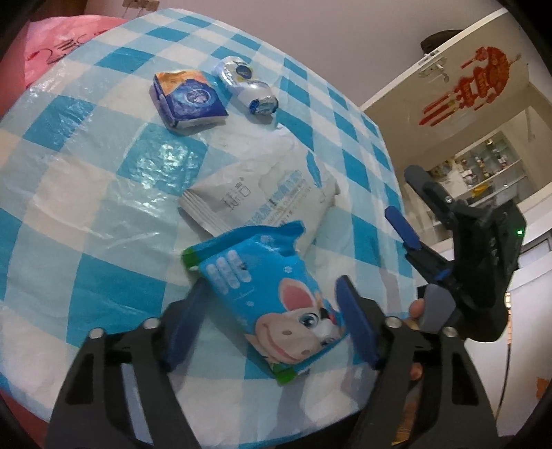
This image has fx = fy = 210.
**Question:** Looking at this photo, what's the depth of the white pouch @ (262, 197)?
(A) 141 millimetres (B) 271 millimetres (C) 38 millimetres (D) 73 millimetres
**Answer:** A

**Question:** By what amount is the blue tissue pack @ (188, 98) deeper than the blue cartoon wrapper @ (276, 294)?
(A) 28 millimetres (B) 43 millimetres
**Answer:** B

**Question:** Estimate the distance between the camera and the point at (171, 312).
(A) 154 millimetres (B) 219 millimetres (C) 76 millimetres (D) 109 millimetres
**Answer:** C

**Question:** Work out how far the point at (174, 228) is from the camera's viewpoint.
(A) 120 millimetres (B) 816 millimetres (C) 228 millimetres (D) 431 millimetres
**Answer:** A

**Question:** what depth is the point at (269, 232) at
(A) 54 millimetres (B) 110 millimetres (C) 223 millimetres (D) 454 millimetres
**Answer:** B

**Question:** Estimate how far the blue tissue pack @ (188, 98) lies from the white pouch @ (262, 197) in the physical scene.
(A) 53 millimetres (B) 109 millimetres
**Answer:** B

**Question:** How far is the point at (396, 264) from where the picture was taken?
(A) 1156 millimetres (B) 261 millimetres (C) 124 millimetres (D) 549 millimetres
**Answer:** B

